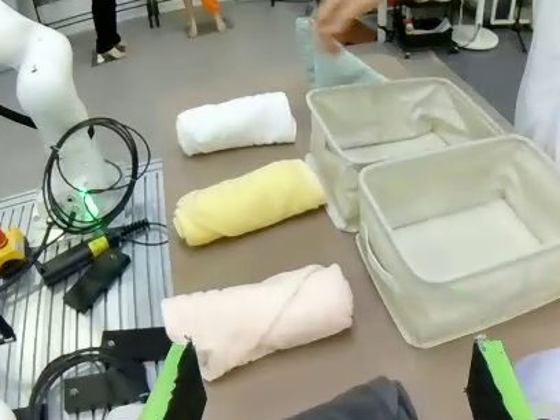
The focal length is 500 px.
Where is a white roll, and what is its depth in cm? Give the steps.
Position in the image: (250, 120)
Opposite edges: (177, 131), (292, 116)
Span in the image = sqrt((292 - 177)^2 + (131 - 116)^2) = 116 px
Physical span: about 22.1 cm
Distance = focal length * physical span / span in the image = 500 * 22.1 / 116 = 95.3 cm
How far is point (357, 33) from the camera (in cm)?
345.4
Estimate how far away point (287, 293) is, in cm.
59.0
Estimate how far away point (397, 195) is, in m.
0.722
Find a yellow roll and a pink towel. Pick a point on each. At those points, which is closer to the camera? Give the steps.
Yellow roll: at (280, 191), depth: about 75.1 cm
Pink towel: at (235, 325), depth: about 56.3 cm
Depths: 56.3 < 75.1
Closer: pink towel
